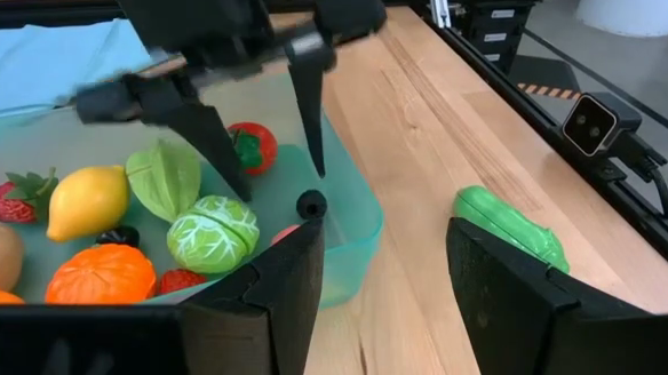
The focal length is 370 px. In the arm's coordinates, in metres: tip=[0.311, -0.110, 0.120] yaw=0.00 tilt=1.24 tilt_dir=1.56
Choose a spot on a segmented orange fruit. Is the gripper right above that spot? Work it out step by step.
Segmented orange fruit: at (104, 276)
Spot straight below the gripper: below the picture
Offset right in the picture ≈ -0.140 m
Offset up in the picture ≈ 0.044 m
Picture right, in the arm's axes = (cos(yaw), sin(yaw)) = (cos(0.00), sin(0.00)) = (1.000, 0.000)
Picture up, in the arm's axes = (-sin(yaw), cos(yaw)) = (0.000, 1.000)
Move = offset right × picture right + offset up × picture up = -0.140 × (1.000, 0.000) + 0.044 × (0.000, 1.000) = (-0.140, 0.044) m
Target = tip + move = (0.311, -0.110) + (-0.140, 0.044) = (0.171, -0.066) m
Distance to move = √((-0.140)² + 0.044²) = 0.147 m
Lined up (within 0.02 m)? 0.147 ≥ 0.02, so no
